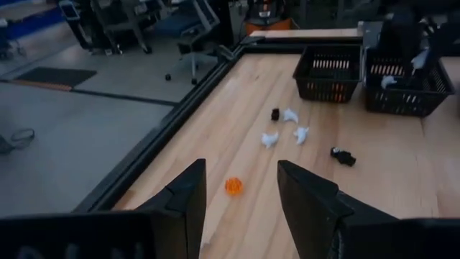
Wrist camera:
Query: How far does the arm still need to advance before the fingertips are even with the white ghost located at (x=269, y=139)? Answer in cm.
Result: 24.7 centimetres.
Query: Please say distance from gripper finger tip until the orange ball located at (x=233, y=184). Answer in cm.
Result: 21.0 centimetres.
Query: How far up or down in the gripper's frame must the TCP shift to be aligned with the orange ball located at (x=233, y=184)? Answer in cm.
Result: Down by 11.8 centimetres.
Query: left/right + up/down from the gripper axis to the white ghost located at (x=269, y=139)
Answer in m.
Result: Right by 0.049 metres; down by 0.082 metres.
